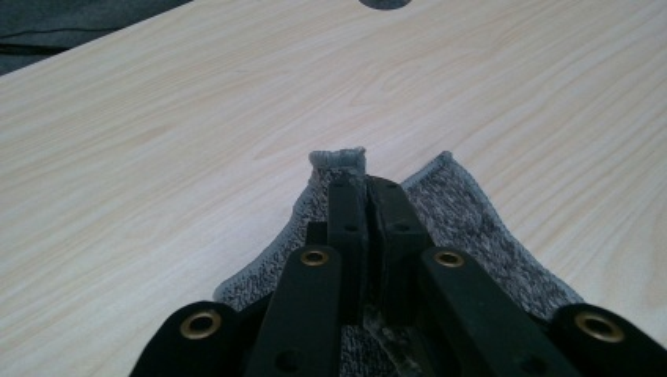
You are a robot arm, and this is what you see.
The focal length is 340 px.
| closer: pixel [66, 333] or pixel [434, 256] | pixel [434, 256] |
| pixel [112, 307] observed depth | 17.4 cm |
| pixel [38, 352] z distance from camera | 16.5 cm |
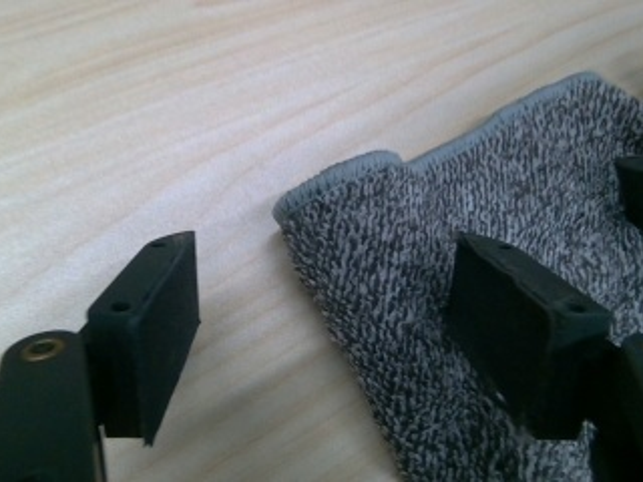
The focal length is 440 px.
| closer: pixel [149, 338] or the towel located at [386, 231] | pixel [149, 338] |
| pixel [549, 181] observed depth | 12.9 cm |
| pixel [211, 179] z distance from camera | 12.9 cm |
